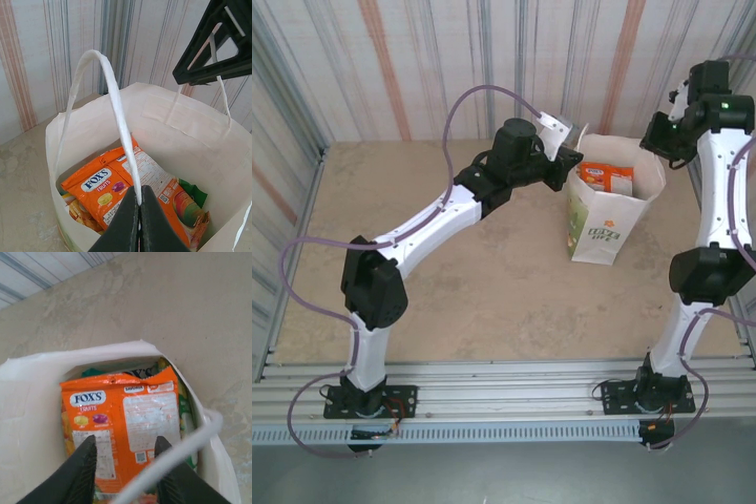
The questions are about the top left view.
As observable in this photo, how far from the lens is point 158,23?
1.684 ft

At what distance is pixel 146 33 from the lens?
546 mm

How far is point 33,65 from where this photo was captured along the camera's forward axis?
0.450 metres

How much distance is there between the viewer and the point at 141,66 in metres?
0.605

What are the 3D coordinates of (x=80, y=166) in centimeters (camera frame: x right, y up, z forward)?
(-6.0, -5.4, 27.9)

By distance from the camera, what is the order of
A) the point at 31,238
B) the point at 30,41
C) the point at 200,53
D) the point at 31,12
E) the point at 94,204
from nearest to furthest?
the point at 200,53 < the point at 94,204 < the point at 31,238 < the point at 31,12 < the point at 30,41

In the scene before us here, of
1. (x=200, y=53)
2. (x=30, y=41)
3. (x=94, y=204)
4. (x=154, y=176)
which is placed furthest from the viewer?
(x=30, y=41)

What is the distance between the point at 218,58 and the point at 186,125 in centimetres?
28.4

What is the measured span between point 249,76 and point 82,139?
1.343 feet

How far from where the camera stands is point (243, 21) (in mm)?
135

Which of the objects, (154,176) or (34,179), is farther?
(34,179)

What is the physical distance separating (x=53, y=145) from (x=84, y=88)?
448mm

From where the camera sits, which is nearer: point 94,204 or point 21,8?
point 94,204

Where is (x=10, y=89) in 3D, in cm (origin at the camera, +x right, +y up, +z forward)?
(-24.0, 7.6, 43.4)

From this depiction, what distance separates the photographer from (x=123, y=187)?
245 mm

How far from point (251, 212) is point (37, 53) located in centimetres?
57.9

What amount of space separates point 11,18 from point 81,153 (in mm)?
287

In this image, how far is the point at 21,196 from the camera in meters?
0.401

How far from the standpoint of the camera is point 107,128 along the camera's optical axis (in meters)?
0.276

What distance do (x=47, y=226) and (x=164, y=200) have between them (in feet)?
0.762

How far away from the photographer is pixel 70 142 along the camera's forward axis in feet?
0.786

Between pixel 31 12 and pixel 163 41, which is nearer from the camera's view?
pixel 31 12

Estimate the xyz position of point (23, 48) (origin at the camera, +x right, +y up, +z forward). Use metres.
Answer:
(-0.202, 0.155, 0.413)
